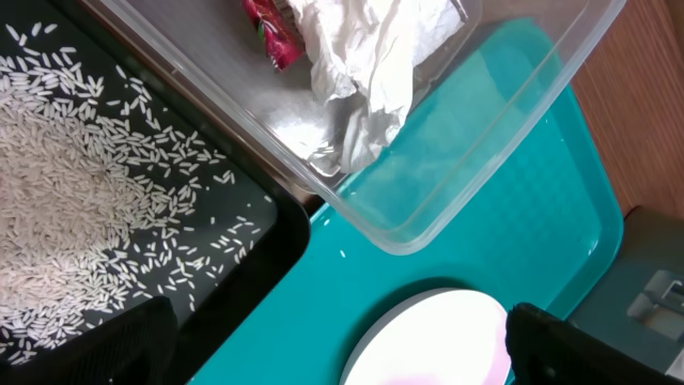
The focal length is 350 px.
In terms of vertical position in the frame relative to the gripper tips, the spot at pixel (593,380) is further down.
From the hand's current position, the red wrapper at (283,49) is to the left.
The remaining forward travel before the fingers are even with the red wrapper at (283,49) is 0.100 metres.
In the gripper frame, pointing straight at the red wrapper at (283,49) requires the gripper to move up.
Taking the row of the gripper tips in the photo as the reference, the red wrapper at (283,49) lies above it.
